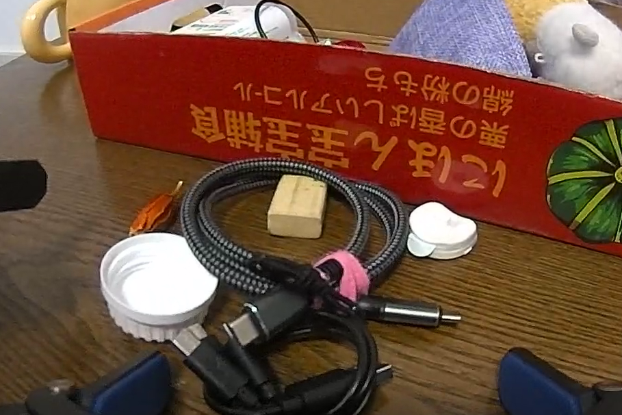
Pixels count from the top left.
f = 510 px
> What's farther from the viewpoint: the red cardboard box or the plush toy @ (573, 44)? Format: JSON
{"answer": "plush toy"}
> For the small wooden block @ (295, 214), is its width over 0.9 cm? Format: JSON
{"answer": true}
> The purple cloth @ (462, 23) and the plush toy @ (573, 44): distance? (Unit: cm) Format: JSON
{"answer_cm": 5.9}
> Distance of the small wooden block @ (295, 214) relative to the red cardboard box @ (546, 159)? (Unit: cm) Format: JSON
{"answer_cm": 10.1}
